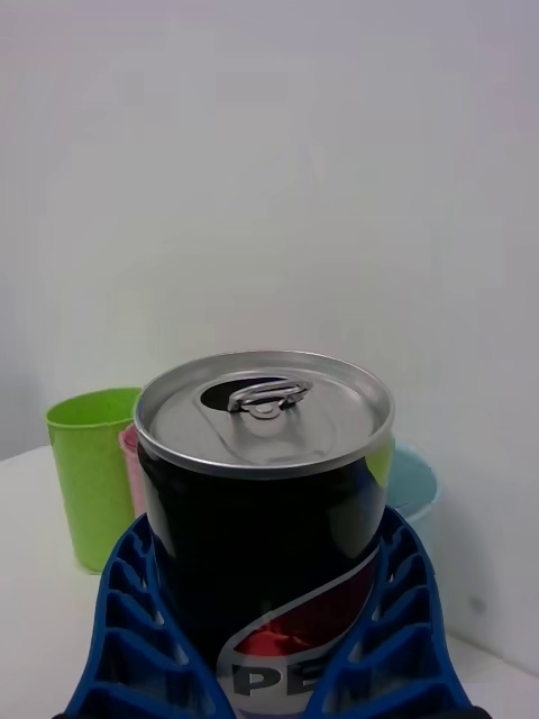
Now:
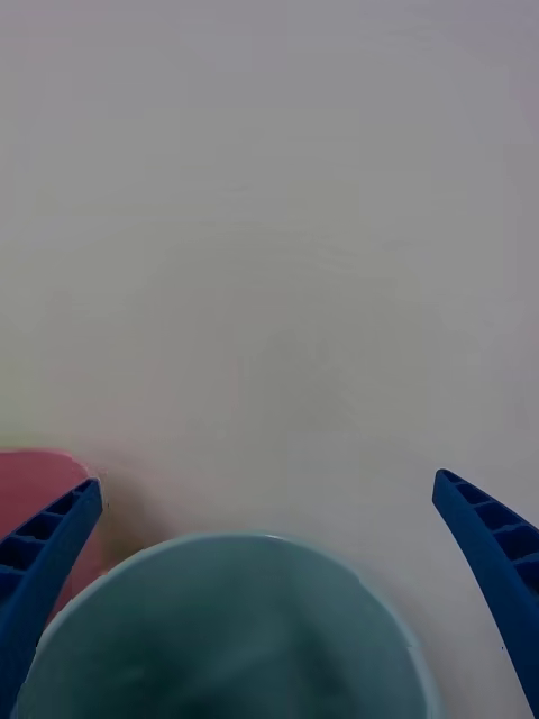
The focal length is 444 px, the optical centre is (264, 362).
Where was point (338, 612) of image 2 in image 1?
[400, 475]
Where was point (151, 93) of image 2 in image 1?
[306, 211]
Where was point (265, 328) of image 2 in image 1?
[362, 328]
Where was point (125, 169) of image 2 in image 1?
[289, 247]
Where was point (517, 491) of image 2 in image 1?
[496, 409]
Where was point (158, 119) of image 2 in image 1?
[310, 224]
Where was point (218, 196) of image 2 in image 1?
[340, 261]
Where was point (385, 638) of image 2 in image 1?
[423, 475]
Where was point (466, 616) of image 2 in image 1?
[476, 490]
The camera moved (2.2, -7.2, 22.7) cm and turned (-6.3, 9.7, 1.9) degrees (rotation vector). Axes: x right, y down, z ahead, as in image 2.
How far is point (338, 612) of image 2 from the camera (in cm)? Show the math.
Same point in image 1: (400, 475)
Lens distortion: small
Without the rotation = (400, 475) rotated by (6.3, -9.7, -1.9) degrees = (322, 418)
Parallax in y = 418 − 612 = -194 px
Pixels from centre = 418 − 362 = 56 px
Depth = (focal length × move down − pixels from centre × move ahead) ÷ parallax = (444 × (-7.2) − 56 × 22.7) ÷ (-194) = (-3196.8 − 1271.2) ÷ (-194) = -4468 ÷ (-194) = 23.0 cm
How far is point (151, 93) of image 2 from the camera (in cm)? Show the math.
Same point in image 1: (306, 211)
Lens distortion: small
Without the rotation = (306, 211) rotated by (6.3, -9.7, -1.9) degrees = (225, 154)
Parallax in x = 225 − 151 = 74 px
Pixels from centre = 225 − 264 = -39 px
Depth = (focal length × move right − pixels from centre × move ahead) ÷ parallax = (444 × 2.2 − (-39) × 22.7) ÷ 74 = (976.8 − (-885.3)) ÷ 74 = 1862.1 ÷ 74 = 25.2 cm
